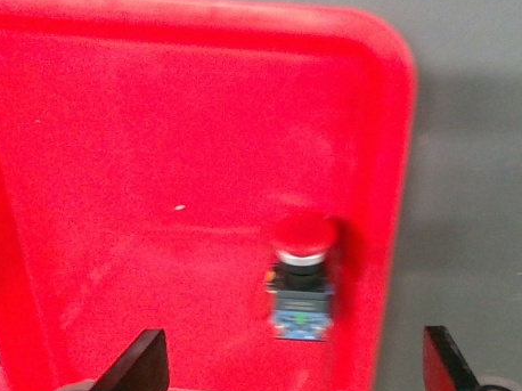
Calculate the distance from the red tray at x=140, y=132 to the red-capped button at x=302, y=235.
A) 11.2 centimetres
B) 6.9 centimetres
A

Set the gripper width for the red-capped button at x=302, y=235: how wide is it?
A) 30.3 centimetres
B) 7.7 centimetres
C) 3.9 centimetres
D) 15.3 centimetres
C

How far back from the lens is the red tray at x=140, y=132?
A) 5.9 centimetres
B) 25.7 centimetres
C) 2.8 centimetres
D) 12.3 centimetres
B

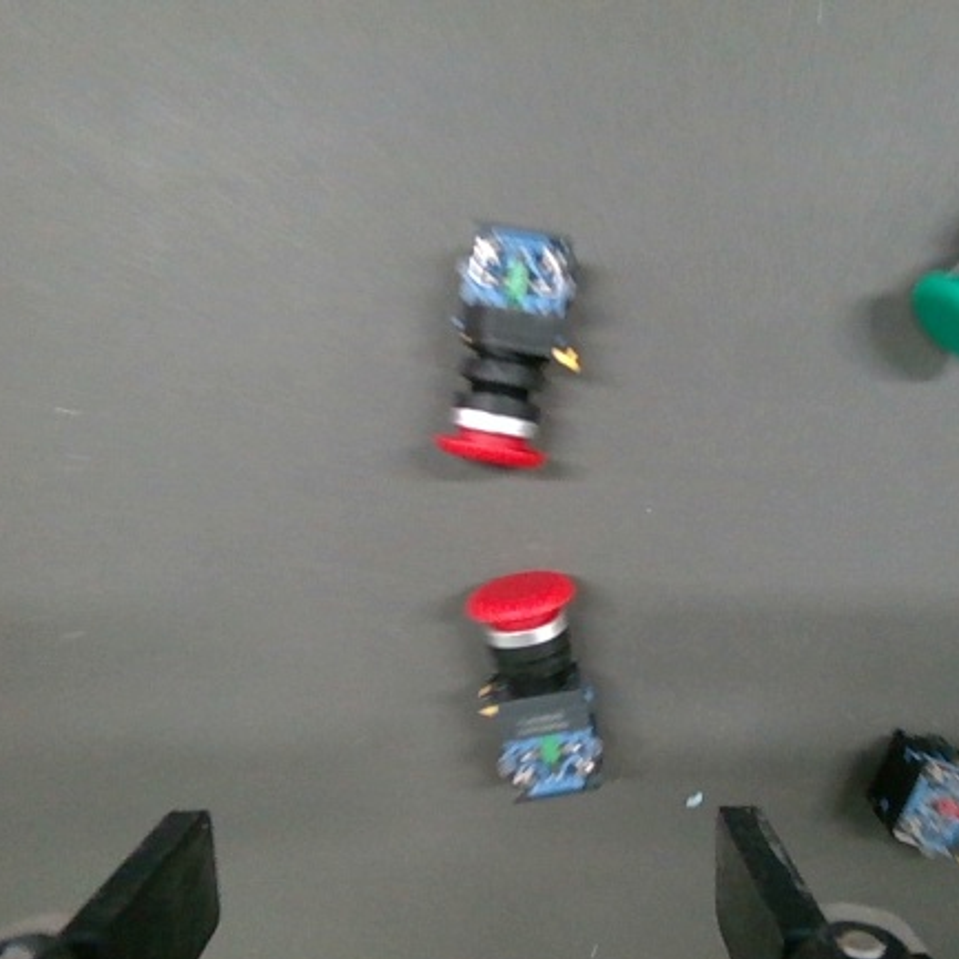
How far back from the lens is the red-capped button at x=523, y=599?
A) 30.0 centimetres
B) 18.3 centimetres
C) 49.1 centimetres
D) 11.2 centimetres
A

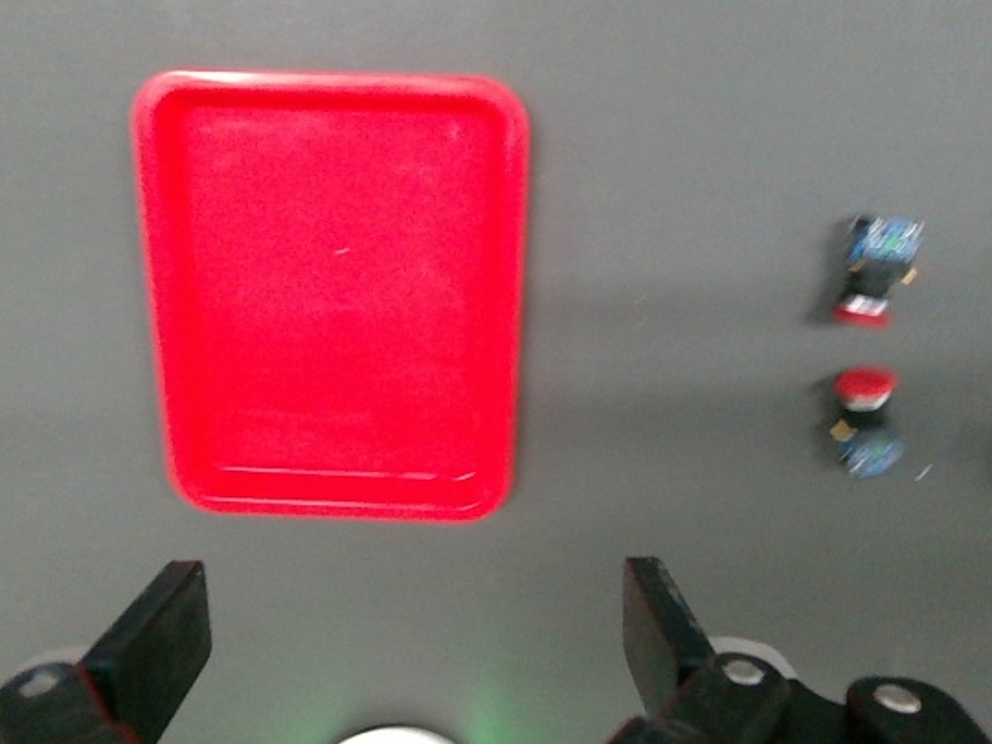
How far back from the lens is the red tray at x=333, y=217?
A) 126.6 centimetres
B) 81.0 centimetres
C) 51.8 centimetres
C

